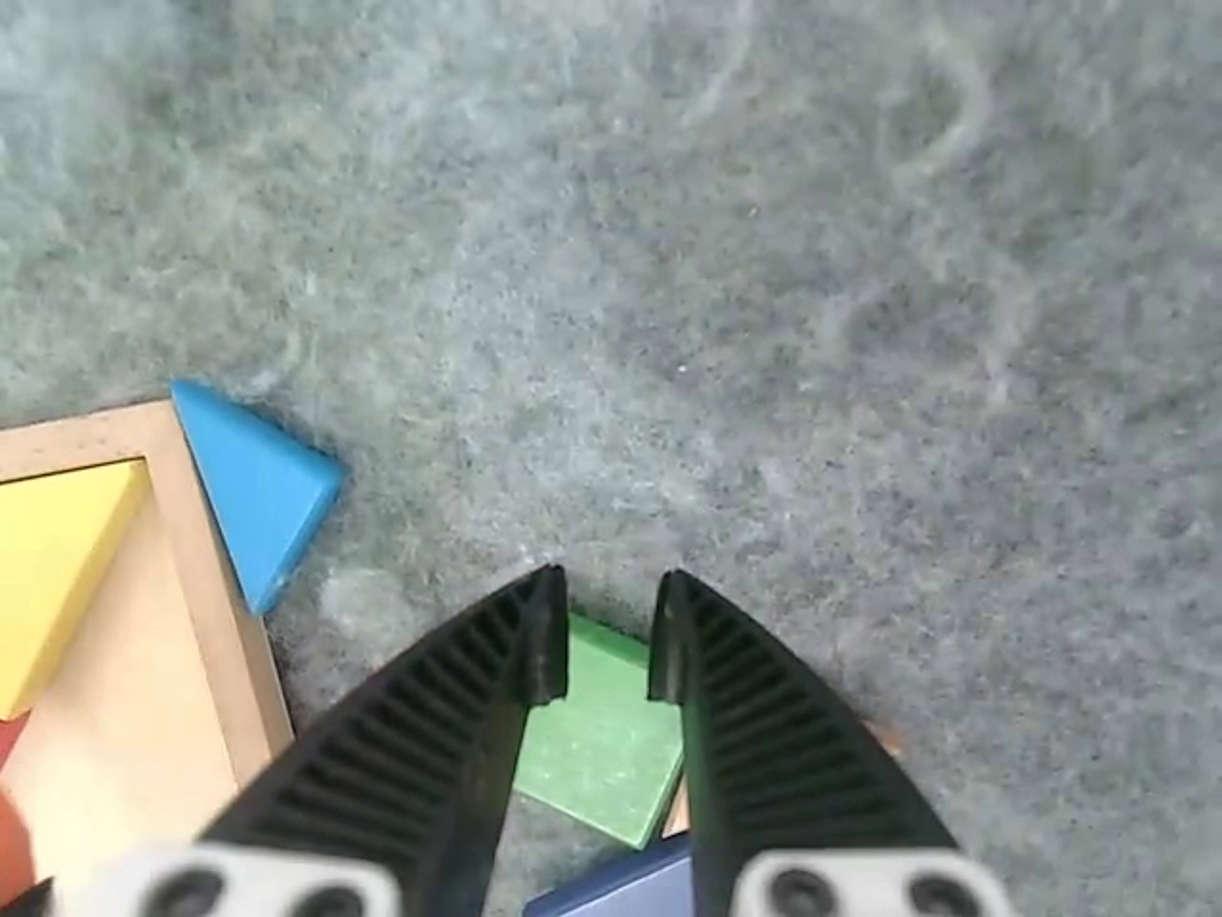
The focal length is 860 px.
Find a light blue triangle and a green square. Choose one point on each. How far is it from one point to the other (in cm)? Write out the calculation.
Light blue triangle: pixel (258, 488), depth ≈ 16.6 cm
Green square: pixel (602, 755), depth ≈ 16.5 cm
Gap in the image plane ≈ 8.4 cm
Depth gap = 16.6 - 16.5 = 0.1 cm
Distance = √(gap in the image plane² + depth gap²) = √(8.4² + 0.1²) = 8.4 cm
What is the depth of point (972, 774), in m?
0.16
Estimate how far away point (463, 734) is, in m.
0.10
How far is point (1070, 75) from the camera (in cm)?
13.7
